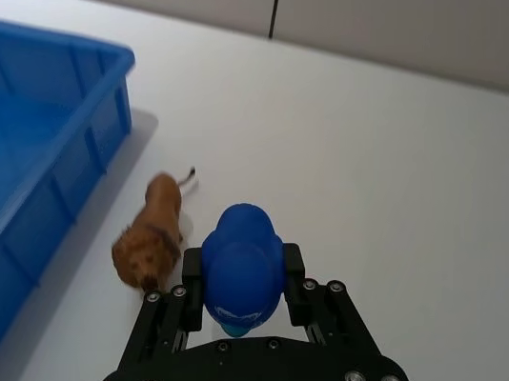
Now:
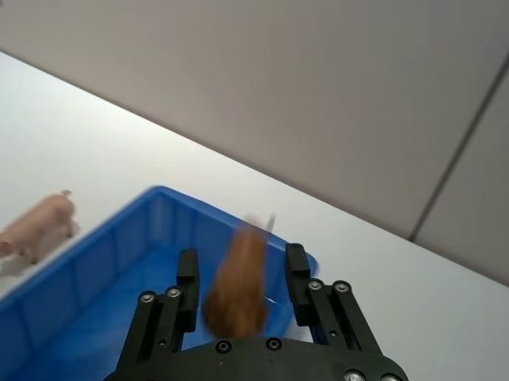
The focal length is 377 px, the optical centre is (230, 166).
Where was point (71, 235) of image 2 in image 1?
out of view
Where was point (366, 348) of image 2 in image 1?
on the gripper
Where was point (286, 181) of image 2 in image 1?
[131, 8]
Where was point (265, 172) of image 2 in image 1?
[107, 4]
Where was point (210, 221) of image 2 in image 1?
[7, 39]
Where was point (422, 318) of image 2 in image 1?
[274, 102]
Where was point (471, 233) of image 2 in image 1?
[320, 14]
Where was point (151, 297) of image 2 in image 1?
on the gripper
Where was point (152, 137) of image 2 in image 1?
out of view
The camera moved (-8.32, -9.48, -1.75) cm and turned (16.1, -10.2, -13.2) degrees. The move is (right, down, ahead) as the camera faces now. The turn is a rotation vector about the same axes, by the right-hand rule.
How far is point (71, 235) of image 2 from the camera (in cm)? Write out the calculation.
In image 1: out of view, so can't triangulate
Estimated depth ~ 40.4 cm
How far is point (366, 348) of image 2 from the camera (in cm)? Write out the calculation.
In image 1: it moves with the camera, so can't triangulate
Estimated depth ~ 11.9 cm
